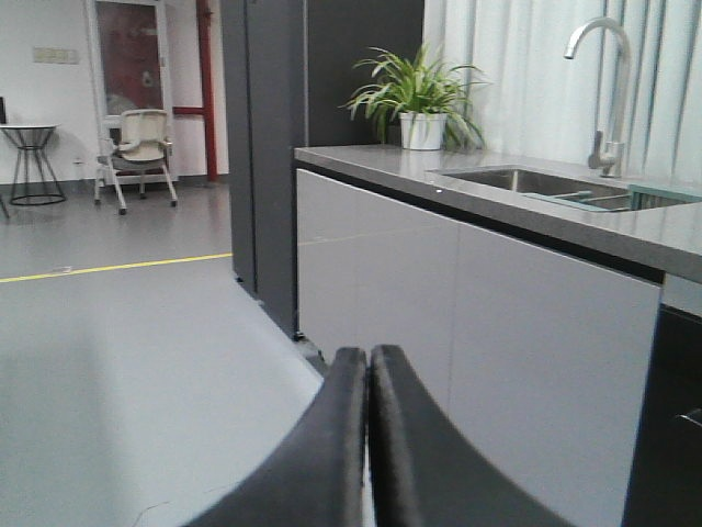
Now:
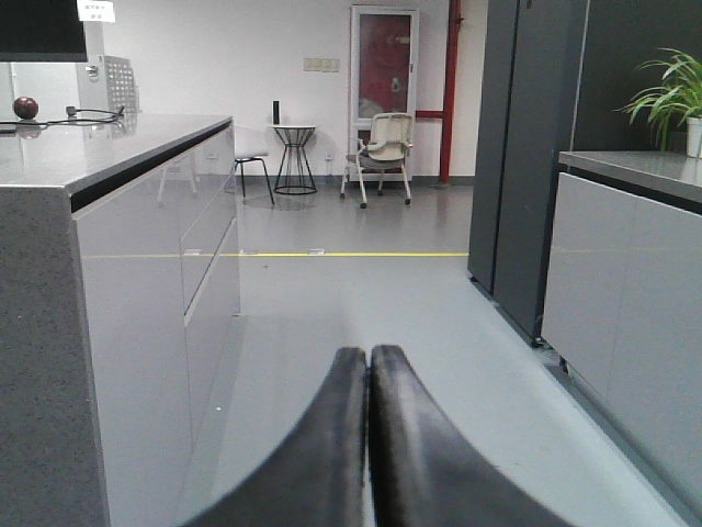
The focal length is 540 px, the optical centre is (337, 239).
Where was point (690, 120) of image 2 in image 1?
[401, 115]
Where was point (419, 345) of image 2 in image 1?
[179, 361]
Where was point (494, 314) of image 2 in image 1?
[259, 313]
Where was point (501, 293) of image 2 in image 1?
[264, 291]
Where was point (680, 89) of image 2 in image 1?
[391, 86]
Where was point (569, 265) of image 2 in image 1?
[314, 258]
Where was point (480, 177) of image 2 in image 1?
[234, 175]
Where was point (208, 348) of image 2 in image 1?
out of view
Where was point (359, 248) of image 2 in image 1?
[115, 261]
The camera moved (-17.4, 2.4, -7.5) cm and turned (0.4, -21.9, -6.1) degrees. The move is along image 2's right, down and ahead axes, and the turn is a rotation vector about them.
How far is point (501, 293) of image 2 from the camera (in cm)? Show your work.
Same point in image 1: (264, 291)
Lens distortion: small
Without the rotation = (264, 291) rotated by (-0.4, 21.9, 6.1) degrees = (468, 299)
Shift in x = 468 - 501 = -33 px
Pixels from centre = 468 - 337 = 131 px
Depth = (focal length * move right - pixels from centre * move ahead) / shift = (540 * (-17.4) - 131 * (-7.5)) / (-33) = (-9396 - (-982.5)) / (-33) = -8413.5 / (-33) = 255.0 cm
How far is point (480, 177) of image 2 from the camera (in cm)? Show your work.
Same point in image 1: (234, 175)
Lens distortion: small
Without the rotation = (234, 175) rotated by (-0.4, 21.9, 6.1) degrees = (450, 179)
Shift in x = 450 - 480 = -30 px
Pixels from centre = 450 - 337 = 113 px
Depth = (focal length * move right - pixels from centre * move ahead) / shift = (540 * (-17.4) - 113 * (-7.5)) / (-30) = (-9396 - (-847.5)) / (-30) = -8548.5 / (-30) = 284.9 cm
